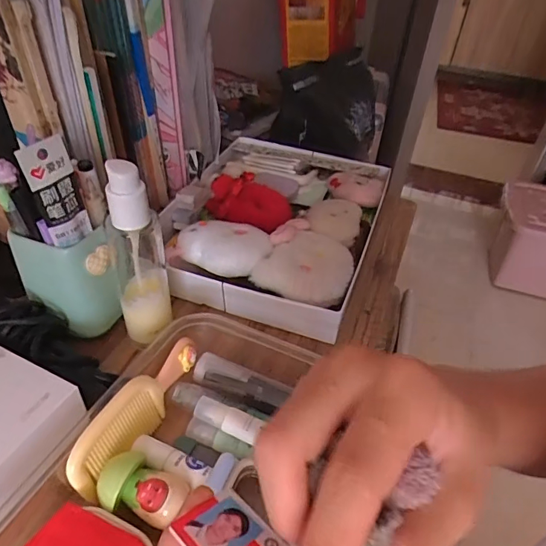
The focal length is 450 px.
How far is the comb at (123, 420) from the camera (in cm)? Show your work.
Endpoints: (192, 340), (73, 488)
Actual size ≈ 14.2 cm
Size in pixels = √((192 - 73)² + (488 - 340)²) = 190 px
Distance = focal length · actual size / size in pixels = 450 · 14.2 / 190 = 33.6 cm
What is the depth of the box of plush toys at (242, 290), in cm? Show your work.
Endpoints: (164, 208), (361, 268)
Actual size ≈ 24.5 cm
Size in pixels = √((361 - 164)² + (268 - 208)²) = 206 px
Distance = focal length · actual size / size in pixels = 450 · 24.5 / 206 = 53.5 cm
